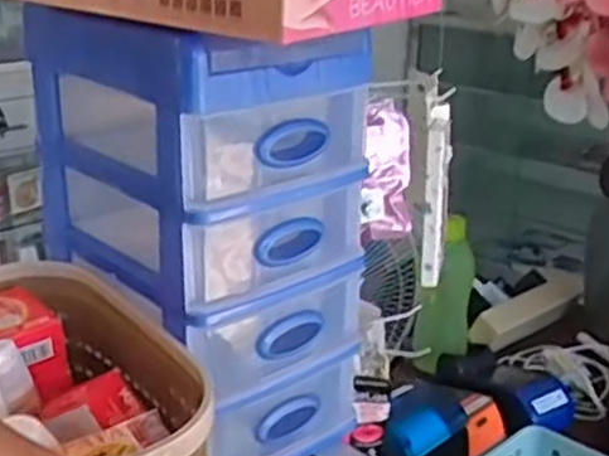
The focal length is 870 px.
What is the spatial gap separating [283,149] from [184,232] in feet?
0.27

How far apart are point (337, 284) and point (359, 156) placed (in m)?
0.08

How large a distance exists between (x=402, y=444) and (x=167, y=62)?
53.0cm

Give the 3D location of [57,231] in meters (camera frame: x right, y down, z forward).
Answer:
(-0.162, 0.002, 0.561)

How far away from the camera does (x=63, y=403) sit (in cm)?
47.5

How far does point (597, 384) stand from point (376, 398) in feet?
1.47

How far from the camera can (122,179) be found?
0.49 m

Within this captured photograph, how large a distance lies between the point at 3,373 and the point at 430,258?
0.32 meters

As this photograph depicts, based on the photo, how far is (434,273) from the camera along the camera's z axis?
644 mm

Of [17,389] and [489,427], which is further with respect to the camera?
[489,427]

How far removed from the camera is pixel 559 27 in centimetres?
109.9

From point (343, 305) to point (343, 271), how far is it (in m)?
0.02

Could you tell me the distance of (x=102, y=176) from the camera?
1.648 ft

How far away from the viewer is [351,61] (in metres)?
0.49

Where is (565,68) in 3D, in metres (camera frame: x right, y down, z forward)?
(0.330, -0.202, 1.104)

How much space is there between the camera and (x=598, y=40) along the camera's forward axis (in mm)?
1028

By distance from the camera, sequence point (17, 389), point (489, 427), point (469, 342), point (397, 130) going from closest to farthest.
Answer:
point (17, 389)
point (397, 130)
point (489, 427)
point (469, 342)

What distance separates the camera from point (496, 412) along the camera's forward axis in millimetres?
954

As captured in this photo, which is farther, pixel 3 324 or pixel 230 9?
pixel 3 324

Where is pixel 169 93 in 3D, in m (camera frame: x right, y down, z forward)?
(-0.068, -0.067, 0.431)

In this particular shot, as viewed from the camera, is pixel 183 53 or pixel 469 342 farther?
pixel 469 342

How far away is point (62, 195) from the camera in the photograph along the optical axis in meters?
0.55

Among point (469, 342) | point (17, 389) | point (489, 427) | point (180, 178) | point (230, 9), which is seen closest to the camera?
point (230, 9)
